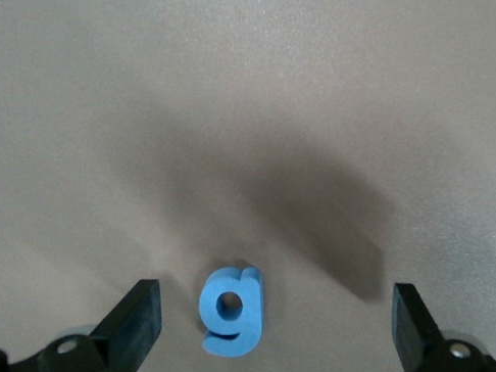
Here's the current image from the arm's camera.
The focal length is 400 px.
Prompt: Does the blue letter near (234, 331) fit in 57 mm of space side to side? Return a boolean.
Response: True

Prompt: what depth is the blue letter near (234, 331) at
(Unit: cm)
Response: That's 14.9 cm.

